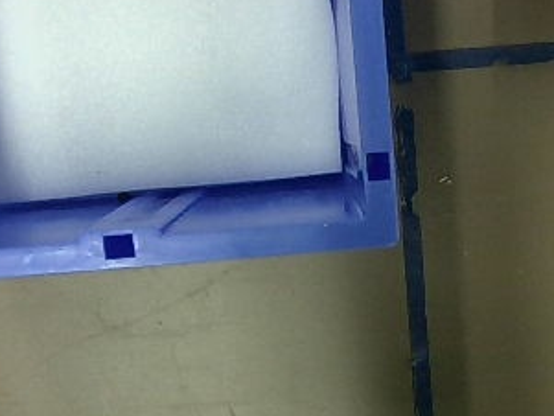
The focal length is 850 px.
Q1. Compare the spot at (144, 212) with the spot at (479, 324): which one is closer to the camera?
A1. the spot at (144, 212)

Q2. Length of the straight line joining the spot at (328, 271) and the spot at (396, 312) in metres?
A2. 0.042 metres

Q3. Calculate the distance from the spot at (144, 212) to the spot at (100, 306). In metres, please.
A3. 0.114 metres

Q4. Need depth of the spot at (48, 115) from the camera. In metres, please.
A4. 0.406 metres

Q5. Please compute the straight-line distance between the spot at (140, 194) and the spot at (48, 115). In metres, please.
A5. 0.052 metres

